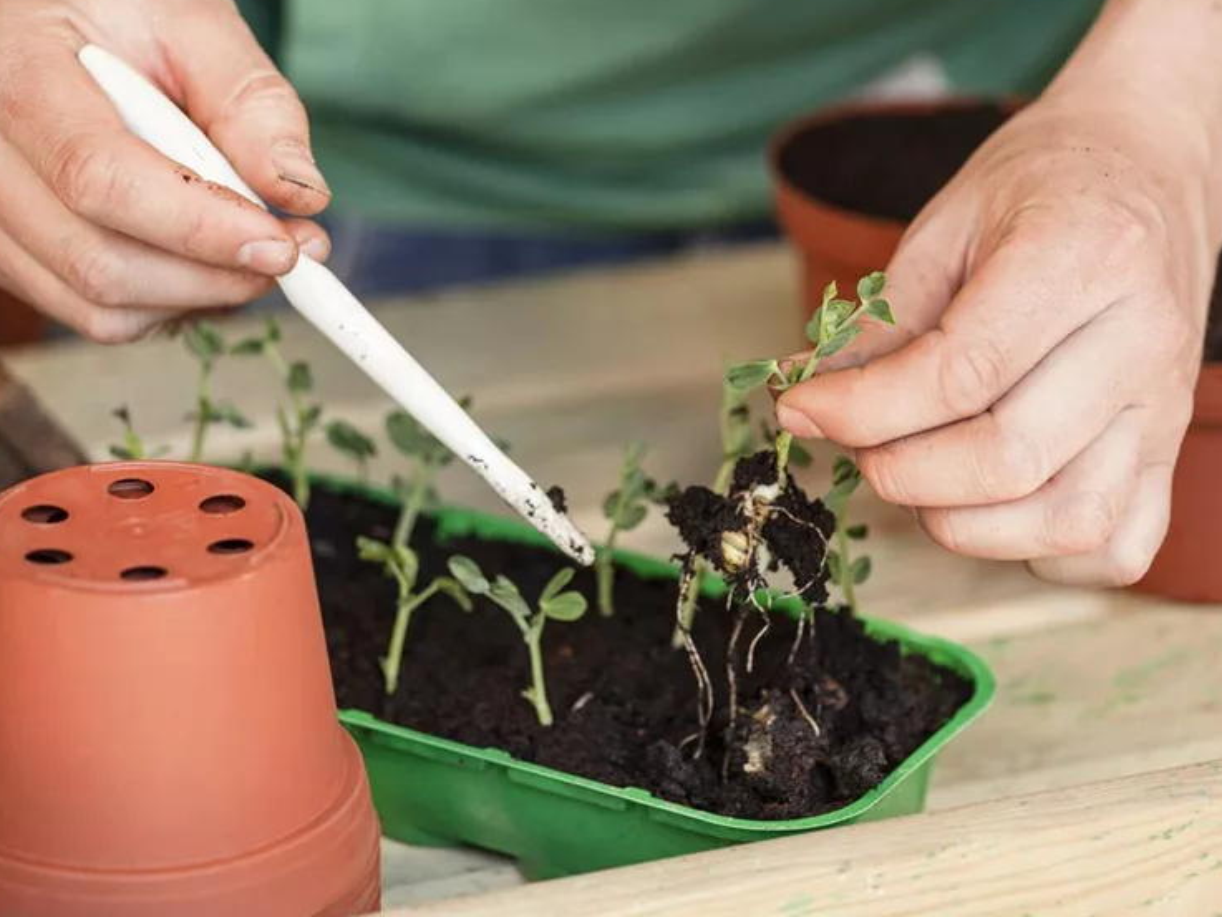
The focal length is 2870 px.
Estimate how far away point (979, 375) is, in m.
0.65
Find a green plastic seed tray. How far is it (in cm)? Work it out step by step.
Location: (591, 808)
Endpoints: (372, 778), (984, 708)
Size in pixels = √((984 − 372)² + (778 − 708)²) = 616 px
Actual size ≈ 14.0 cm
Depth = focal length × actual size ÷ size in pixels = 2870 × 14.0 ÷ 616 = 65.2 cm
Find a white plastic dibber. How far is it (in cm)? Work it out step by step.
Location: (337, 307)
Endpoints: (83, 48), (586, 561)
Size in pixels = √((586 − 83)² + (561 − 48)²) = 718 px
Actual size ≈ 16.5 cm
Depth = focal length × actual size ÷ size in pixels = 2870 × 16.5 ÷ 718 = 66.0 cm
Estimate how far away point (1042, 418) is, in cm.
65.5
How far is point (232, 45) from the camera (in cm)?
69.4
